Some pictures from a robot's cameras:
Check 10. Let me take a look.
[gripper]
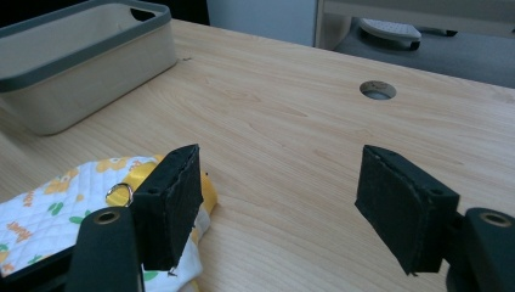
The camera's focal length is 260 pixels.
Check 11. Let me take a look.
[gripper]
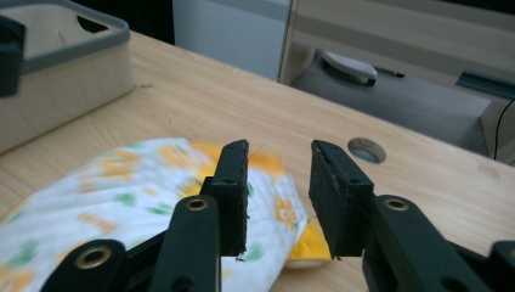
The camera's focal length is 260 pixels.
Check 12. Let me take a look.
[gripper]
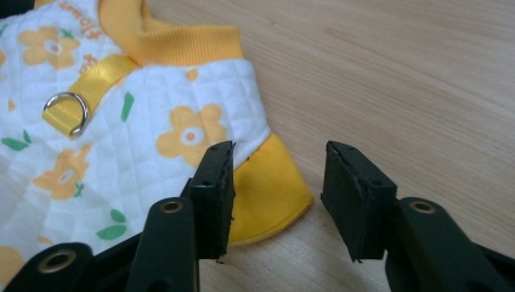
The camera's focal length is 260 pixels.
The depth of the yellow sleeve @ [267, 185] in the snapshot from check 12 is 11.2 centimeters.
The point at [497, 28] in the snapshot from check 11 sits 96.8 centimeters from the camera.
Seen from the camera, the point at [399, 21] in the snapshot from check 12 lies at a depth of 17.2 centimeters.
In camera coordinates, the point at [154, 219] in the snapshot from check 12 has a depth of 6.3 centimeters.
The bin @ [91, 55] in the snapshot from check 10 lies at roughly 34.1 centimeters from the camera.
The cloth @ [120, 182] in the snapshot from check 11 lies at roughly 20.9 centimeters from the camera.
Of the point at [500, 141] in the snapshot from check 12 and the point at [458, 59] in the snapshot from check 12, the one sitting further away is the point at [458, 59] in the snapshot from check 12.
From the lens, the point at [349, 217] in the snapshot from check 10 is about 24.1 centimeters away.
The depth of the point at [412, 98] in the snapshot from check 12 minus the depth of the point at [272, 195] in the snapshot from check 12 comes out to 2.6 centimeters.
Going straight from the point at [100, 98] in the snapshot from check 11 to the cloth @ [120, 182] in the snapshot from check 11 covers 18.6 centimeters.
